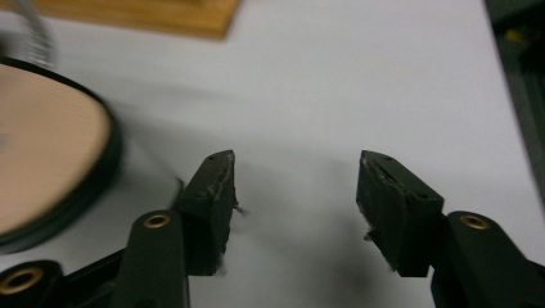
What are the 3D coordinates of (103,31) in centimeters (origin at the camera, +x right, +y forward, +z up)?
(-11.6, 19.1, 8.4)

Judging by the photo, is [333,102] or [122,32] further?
[122,32]

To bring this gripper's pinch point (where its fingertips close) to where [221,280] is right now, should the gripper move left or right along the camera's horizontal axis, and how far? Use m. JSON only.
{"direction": "left", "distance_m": 0.028}

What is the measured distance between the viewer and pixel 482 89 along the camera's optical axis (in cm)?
14.8

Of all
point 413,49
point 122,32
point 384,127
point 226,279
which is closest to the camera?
point 226,279

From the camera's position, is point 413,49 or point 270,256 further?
point 413,49

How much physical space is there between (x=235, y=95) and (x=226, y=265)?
3.47 inches

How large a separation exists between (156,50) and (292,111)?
99 mm

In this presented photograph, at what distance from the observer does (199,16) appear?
17.8cm

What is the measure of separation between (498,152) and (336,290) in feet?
0.327

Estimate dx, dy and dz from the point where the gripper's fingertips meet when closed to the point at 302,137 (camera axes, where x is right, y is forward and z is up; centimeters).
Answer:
(0.6, 2.6, 1.4)

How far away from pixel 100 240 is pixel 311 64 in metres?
0.139

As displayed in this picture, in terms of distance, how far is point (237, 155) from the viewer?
13.5 centimetres

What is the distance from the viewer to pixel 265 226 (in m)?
0.117

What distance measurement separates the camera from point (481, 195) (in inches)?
4.68

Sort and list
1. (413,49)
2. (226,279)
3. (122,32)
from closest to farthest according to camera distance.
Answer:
1. (226,279)
2. (413,49)
3. (122,32)

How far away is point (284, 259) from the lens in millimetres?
110

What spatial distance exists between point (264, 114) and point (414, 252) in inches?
3.91

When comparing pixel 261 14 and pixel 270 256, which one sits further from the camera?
pixel 261 14

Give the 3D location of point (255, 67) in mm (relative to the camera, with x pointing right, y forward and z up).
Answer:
(-10, 165, 51)

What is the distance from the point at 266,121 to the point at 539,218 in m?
0.123

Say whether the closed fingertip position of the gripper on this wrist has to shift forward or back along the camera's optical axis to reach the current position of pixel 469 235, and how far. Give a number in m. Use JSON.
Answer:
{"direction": "back", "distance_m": 0.056}

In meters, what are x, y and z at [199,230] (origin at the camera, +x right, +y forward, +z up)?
(-0.017, 0.067, -0.018)

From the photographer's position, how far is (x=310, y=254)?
11.0 cm

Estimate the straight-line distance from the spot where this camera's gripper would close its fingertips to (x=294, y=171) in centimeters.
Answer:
1.7

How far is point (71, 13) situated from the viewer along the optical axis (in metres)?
0.195

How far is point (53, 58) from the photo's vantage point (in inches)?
7.07
